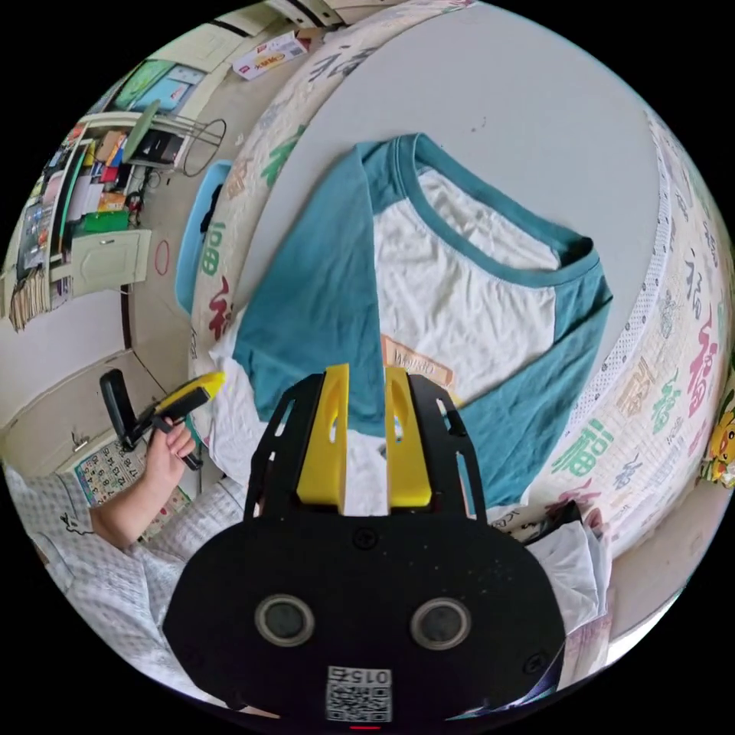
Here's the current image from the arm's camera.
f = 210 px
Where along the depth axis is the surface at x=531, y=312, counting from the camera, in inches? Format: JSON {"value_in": 7.0}
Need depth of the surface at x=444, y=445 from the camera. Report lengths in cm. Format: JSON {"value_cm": 7.3}
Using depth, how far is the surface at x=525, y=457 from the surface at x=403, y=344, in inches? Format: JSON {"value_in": 8.8}
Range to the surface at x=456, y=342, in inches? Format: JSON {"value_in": 8.3}
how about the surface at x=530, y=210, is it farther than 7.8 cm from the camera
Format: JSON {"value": true}
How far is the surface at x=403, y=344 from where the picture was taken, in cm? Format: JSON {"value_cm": 22.7}
